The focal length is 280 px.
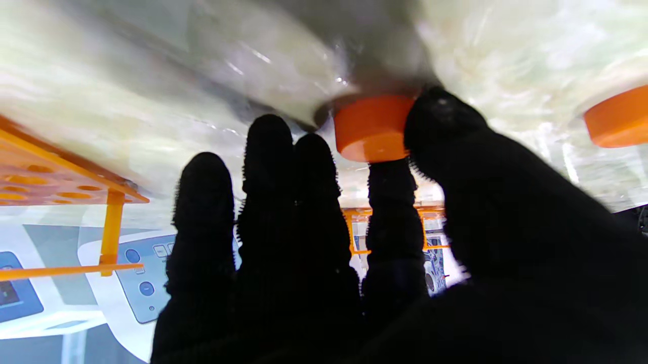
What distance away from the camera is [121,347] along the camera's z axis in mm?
485

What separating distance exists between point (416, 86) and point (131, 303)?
0.636m

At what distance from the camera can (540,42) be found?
0.071 meters

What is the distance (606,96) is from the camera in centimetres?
9.9

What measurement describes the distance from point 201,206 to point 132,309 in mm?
574

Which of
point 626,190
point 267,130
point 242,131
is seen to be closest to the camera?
point 267,130

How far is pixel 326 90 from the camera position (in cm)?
8.7

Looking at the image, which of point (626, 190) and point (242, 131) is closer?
point (242, 131)

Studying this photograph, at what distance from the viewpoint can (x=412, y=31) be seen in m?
0.065

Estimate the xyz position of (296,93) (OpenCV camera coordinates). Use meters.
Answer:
(-0.008, -0.028, 0.088)

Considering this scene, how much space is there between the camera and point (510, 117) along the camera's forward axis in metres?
0.114

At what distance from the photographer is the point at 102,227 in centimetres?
51.0

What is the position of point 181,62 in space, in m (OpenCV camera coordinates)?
(-0.036, -0.031, 0.071)

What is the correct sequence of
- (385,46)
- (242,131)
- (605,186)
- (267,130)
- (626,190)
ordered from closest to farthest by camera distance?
1. (385,46)
2. (267,130)
3. (242,131)
4. (605,186)
5. (626,190)

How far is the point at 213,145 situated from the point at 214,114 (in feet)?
0.100

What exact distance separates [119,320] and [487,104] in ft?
2.113

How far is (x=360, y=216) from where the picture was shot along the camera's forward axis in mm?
350

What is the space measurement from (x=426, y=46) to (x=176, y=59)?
64mm

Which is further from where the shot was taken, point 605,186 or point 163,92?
point 605,186

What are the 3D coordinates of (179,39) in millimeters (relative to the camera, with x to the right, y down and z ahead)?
(-33, -33, 64)

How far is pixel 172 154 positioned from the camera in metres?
0.133

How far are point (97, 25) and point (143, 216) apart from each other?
30.7cm
